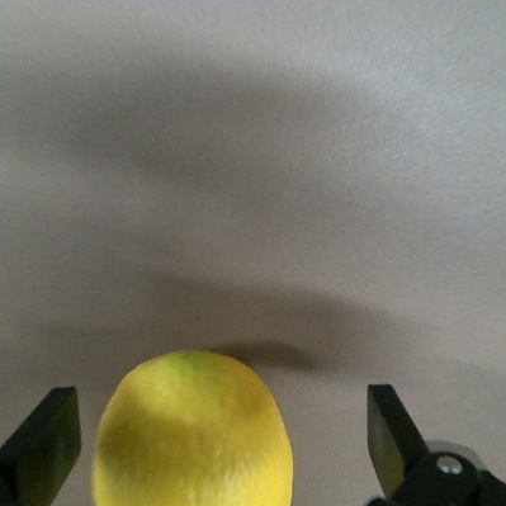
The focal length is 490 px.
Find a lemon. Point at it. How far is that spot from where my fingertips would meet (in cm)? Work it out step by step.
Where the fingertips would meet: pixel (224, 392), depth ~ 16.4 cm
Lemon: pixel (193, 443), depth ~ 13.2 cm
Forward = object depth - fingertip depth = 13.2 - 16.4 = -3.2 cm
Right of the fingertips ~ -0.6 cm
Down from the fingertips ~ 0.2 cm
Total distance = sqrt(forward**2 + right**2 + down**2) = sqrt((-3.2)**2 + (-0.6)**2 + 0.2**2) = 3.3 cm
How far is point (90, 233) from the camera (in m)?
0.167
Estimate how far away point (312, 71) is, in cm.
15.2
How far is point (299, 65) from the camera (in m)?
0.152
